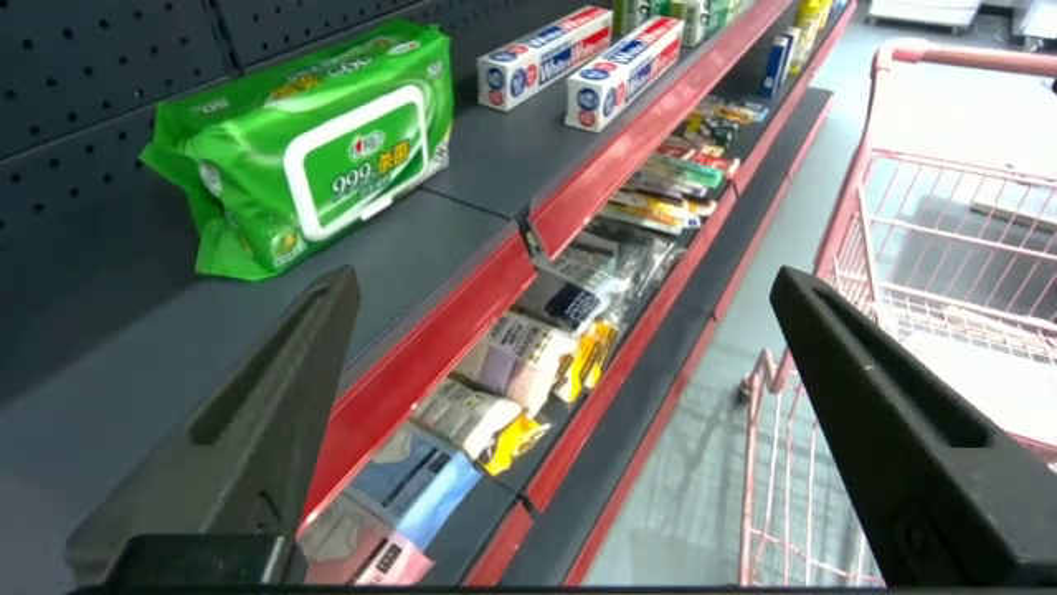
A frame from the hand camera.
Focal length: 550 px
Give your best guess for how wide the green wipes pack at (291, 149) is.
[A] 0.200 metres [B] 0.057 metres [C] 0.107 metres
C
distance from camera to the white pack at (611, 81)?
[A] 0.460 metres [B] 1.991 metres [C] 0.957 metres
A
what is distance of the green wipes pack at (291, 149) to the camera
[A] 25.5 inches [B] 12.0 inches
B
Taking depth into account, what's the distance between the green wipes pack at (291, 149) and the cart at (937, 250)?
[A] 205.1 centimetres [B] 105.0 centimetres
A
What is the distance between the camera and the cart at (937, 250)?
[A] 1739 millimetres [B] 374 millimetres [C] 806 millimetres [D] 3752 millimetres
A
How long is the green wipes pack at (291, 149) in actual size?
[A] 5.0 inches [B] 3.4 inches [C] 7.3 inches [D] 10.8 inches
C
